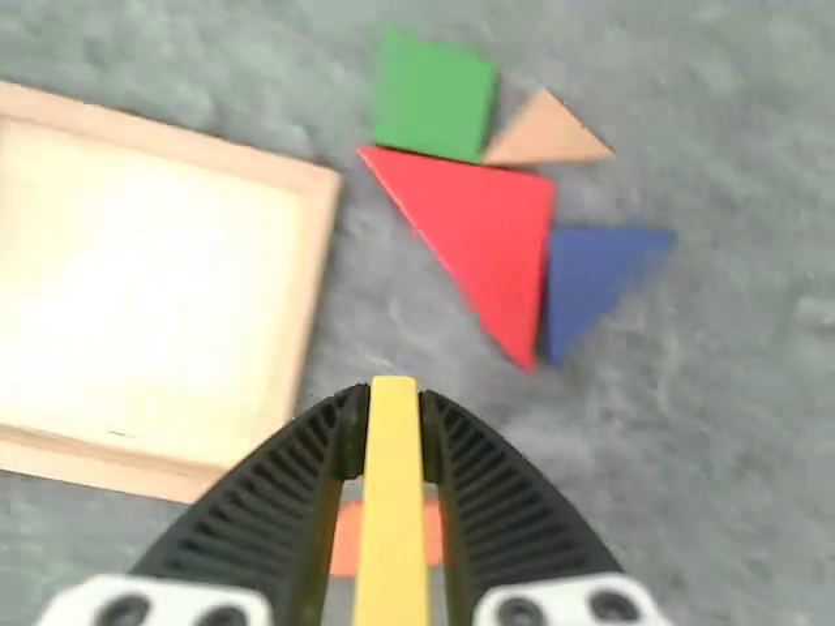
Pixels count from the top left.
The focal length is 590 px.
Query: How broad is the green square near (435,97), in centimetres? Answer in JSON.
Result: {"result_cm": 4.0}
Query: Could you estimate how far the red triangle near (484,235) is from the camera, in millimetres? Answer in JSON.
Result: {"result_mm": 206}
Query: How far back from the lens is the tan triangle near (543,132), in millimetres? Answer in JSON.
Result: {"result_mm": 207}
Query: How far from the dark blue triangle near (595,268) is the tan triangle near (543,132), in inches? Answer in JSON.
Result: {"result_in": 2.0}
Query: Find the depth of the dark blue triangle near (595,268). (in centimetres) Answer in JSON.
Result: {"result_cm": 21.1}
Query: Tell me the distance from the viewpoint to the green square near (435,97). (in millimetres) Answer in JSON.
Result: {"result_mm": 201}
